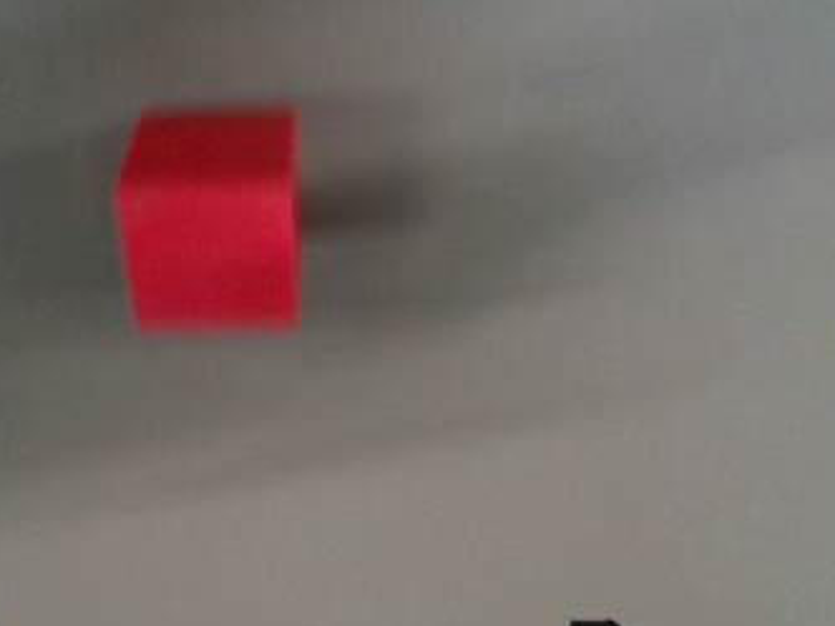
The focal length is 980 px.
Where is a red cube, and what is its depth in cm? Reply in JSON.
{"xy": [204, 197], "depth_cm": 19.4}
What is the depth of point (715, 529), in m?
0.30
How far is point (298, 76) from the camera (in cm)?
21.6
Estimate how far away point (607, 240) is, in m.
0.24
